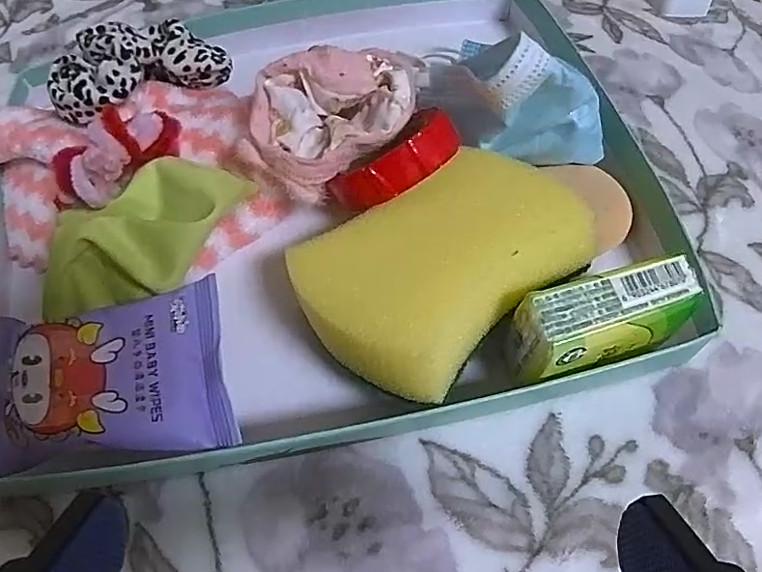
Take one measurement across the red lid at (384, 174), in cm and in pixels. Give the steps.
Actual size ≈ 5.3 cm
Edge pixels: (344, 208), (451, 121)
Size in the image = √((451 - 344)² + (208 - 121)²) = 138 px
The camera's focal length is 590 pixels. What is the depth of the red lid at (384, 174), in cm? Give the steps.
Depth = focal length · actual size / size in the image = 590 · 5.3 / 138 = 22.7 cm
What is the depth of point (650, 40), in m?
0.312
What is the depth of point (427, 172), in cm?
20.9
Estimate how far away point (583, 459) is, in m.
0.203
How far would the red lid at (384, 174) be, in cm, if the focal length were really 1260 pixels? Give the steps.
Depth = focal length · actual size / size in the image = 1260 · 5.3 / 138 = 48.4 cm
